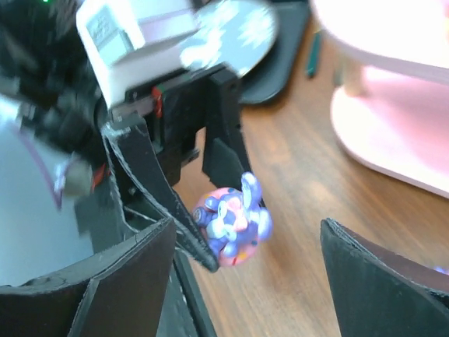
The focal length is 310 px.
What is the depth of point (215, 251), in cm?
21.9
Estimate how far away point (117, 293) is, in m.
0.09
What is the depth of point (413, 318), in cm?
6.5
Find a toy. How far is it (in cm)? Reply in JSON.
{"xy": [229, 216], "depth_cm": 20.3}
